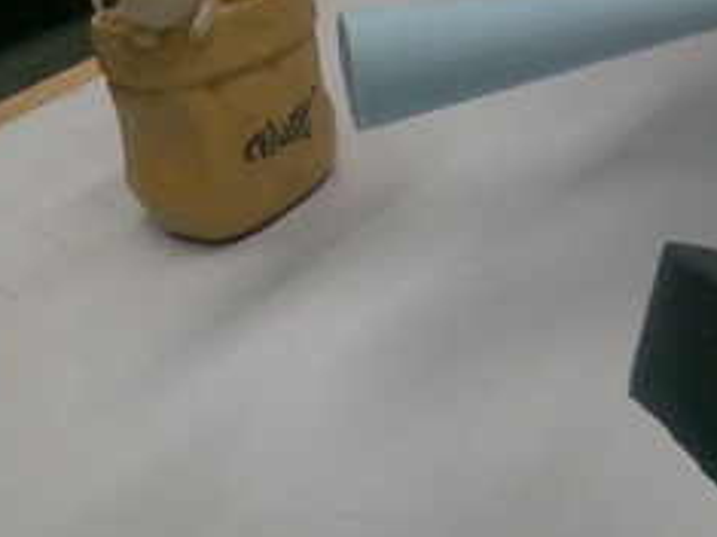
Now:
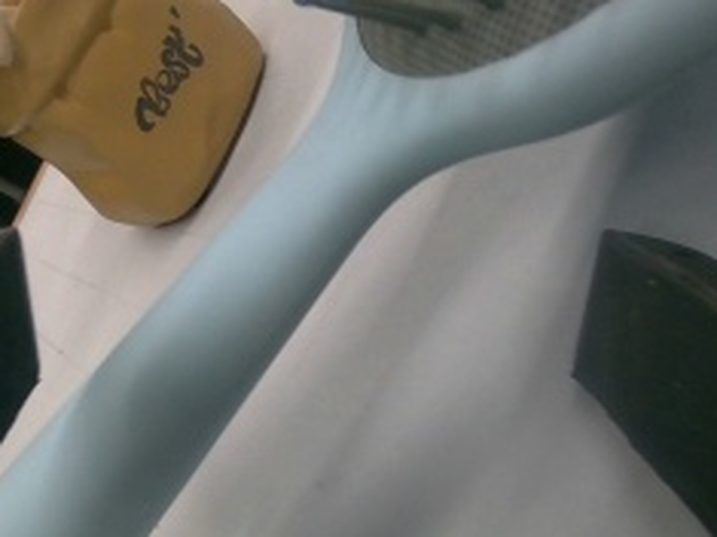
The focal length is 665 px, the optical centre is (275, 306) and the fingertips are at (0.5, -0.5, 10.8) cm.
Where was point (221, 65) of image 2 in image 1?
[316, 149]
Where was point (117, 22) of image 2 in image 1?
[279, 69]
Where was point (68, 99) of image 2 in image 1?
[212, 95]
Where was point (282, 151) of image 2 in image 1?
[339, 242]
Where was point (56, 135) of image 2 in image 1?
[174, 112]
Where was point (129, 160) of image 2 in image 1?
[218, 171]
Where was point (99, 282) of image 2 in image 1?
[74, 248]
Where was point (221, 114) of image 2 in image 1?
[296, 182]
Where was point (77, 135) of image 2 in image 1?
[196, 125]
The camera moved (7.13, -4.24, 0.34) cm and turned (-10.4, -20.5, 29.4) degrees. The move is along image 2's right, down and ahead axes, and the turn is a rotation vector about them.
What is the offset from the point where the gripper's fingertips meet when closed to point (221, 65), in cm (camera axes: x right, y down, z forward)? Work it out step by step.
Match in image 1: (316, 149)
Lens distortion: small
Without the rotation = (316, 149) rotated by (10.4, 20.5, -29.4) degrees = (440, -62)
Disparity in x = 440 - 221 = 219 px
Pixels from centre = 440 - 275 = 165 px
Depth = (focal length * move right - pixels from centre * move ahead) / disparity = (665 * 7.13 - 165 * 0.34) / 219 = (4741.45 - 56.1) / 219 = 4685.35 / 219 = 21.4 cm
Right of the camera = (x - centre x) * depth / focal length = (221 - 275) * 21.4 / 665 = -1.7 cm
Down from the camera = (y - centre y) * depth / focal length = (65 - 306) * 21.4 / 665 = -7.8 cm
From the fingertips = (right, down, depth) - fingertips = (-1.7, -7.8, 21.4) - (0.5, -0.5, 10.8) = (-2.2, -7.3, 10.6) cm
If I closed now, would that point be between the fingertips? no
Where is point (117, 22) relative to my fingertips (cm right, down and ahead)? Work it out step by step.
Match in image 1: (279, 69)
Lens distortion: small
Without the rotation = (279, 69) rotated by (10.4, 20.5, -29.4) degrees = (358, -116)
Disparity in x = 358 - 117 = 241 px
Pixels from centre = 358 - 275 = 83 px
Depth = (focal length * move right - pixels from centre * move ahead) / disparity = (665 * 7.13 - 83 * 0.34) / 241 = (4741.45 - 28.22) / 241 = 4713.23 / 241 = 19.6 cm
Right of the camera = (x - centre x) * depth / focal length = (117 - 275) * 19.6 / 665 = -4.7 cm
Down from the camera = (y - centre y) * depth / focal length = (22 - 306) * 19.6 / 665 = -8.4 cm
From the fingertips = (right, down, depth) - fingertips = (-4.7, -8.4, 19.6) - (0.5, -0.5, 10.8) = (-5.2, -7.9, 8.8) cm
If I closed now, would that point be between the fingertips? no
